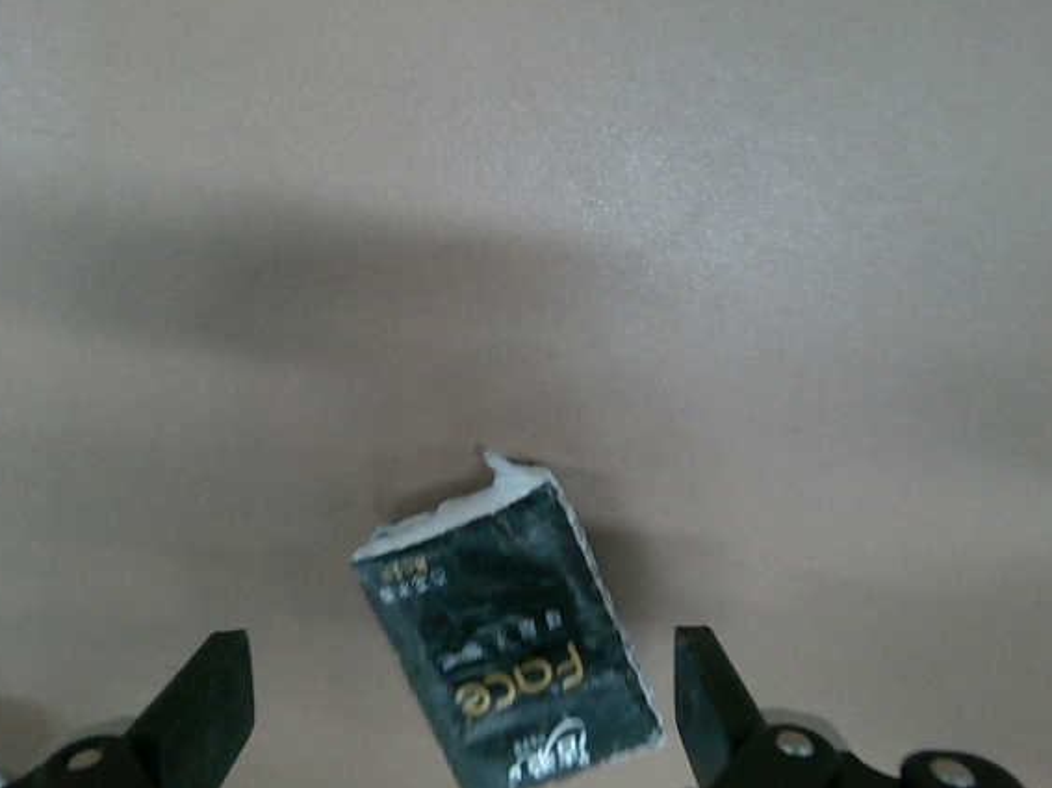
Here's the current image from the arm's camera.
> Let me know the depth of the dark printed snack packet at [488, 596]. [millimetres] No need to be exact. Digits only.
161
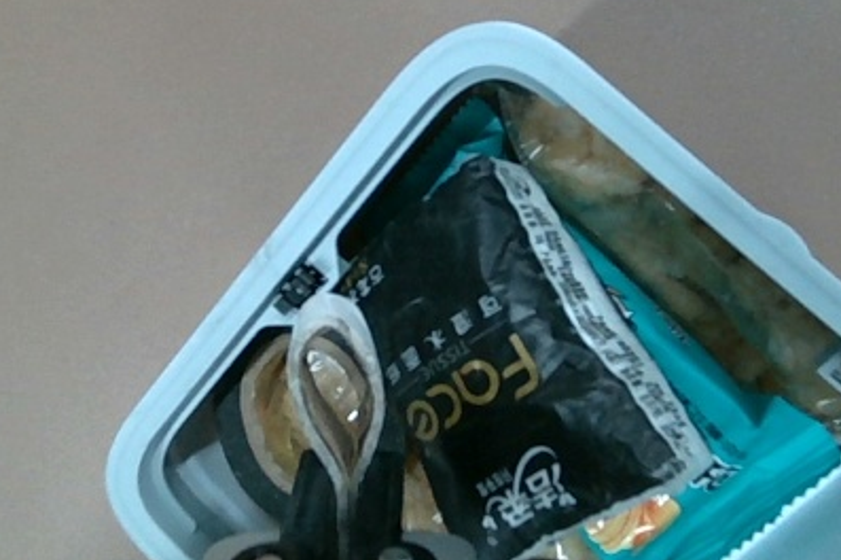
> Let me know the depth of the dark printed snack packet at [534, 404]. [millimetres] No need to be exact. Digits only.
161
